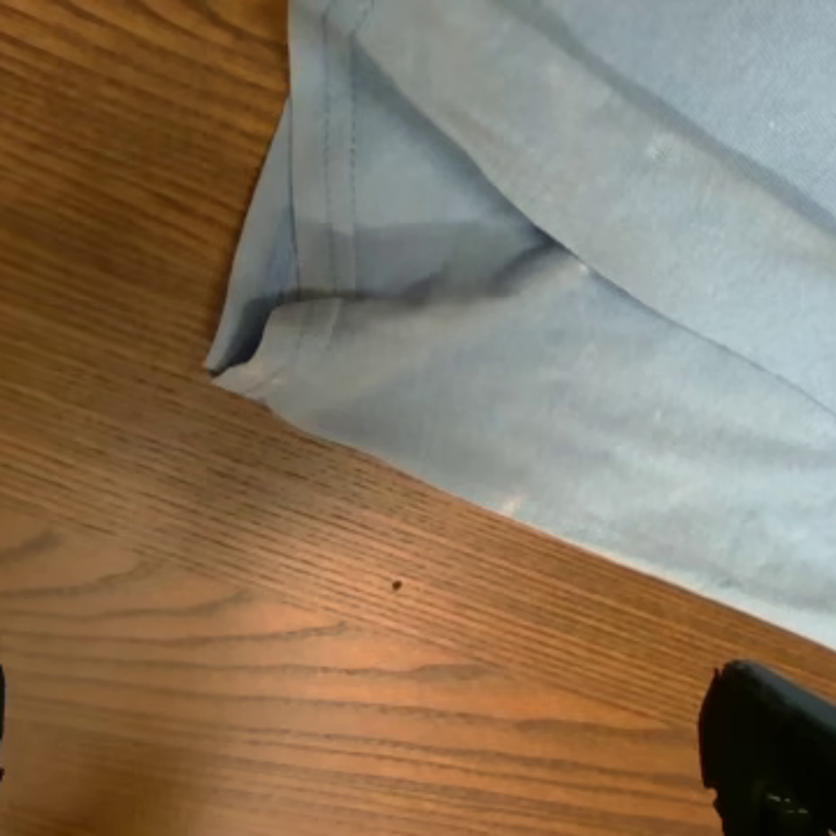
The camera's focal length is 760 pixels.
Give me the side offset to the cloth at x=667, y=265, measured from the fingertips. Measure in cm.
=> 7.9 centimeters right
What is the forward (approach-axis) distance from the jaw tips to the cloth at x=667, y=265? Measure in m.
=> About 0.118 meters
